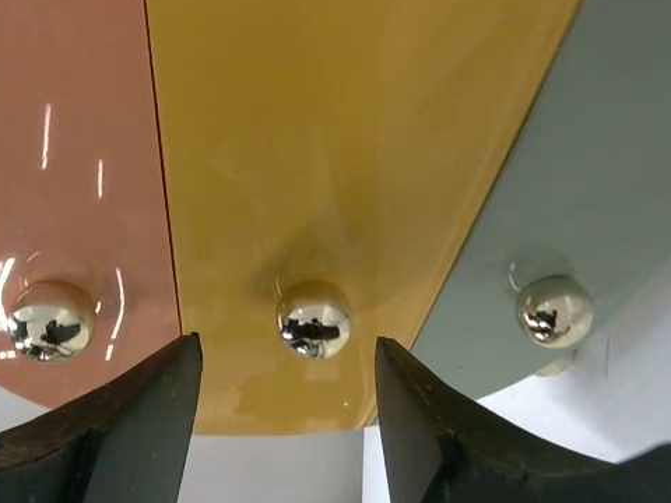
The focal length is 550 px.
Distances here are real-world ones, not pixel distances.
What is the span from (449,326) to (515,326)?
24 millimetres

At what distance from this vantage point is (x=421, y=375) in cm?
11.1

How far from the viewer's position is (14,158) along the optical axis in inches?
4.52

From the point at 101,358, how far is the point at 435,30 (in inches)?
5.41

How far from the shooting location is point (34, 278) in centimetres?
14.1

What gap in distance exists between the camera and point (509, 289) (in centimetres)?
17.4

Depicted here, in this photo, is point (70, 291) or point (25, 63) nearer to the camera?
point (25, 63)

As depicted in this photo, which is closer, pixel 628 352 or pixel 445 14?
pixel 445 14

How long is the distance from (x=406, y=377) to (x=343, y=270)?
0.05 m

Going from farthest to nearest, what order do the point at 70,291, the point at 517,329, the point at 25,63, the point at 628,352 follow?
the point at 628,352 → the point at 517,329 → the point at 70,291 → the point at 25,63

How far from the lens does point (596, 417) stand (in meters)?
0.24

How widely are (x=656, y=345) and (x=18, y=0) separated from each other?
22.3 centimetres

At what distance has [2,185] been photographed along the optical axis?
0.12 m

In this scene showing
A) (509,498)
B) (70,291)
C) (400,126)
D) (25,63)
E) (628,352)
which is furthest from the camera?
(628,352)

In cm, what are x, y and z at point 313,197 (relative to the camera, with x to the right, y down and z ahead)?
(-0.5, -1.3, 13.4)

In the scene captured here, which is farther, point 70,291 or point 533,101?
point 70,291

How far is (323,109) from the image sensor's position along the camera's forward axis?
0.12 meters

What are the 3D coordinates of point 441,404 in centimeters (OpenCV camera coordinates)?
(1.8, 2.7, 9.5)

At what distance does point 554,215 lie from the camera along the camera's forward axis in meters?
0.15

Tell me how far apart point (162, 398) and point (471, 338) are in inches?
4.66

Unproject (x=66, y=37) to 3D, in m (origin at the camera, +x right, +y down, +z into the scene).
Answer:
(-0.049, -0.039, 0.098)

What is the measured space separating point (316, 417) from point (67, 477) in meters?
0.16

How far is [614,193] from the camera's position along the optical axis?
0.483 ft
